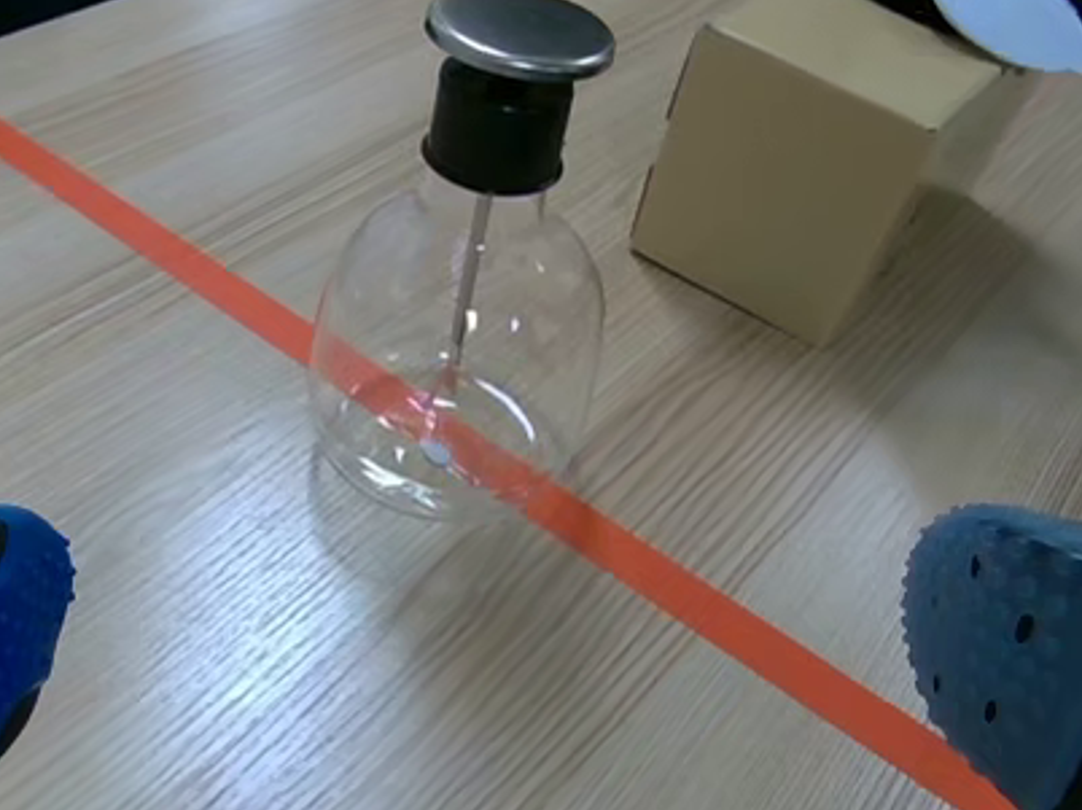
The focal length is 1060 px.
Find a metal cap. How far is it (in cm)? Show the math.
Position in the image: (515, 30)
Opposite edges: (429, 12), (613, 55)
Size in pixels = sqrt((613 - 429)^2 + (55 - 12)^2) = 189 px
True size: about 4.7 cm
Depth = focal length * true size / size in pixels = 1060 * 4.7 / 189 = 26.4 cm
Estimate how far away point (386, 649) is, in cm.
32.3
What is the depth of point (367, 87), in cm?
54.7
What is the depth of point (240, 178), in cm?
48.2
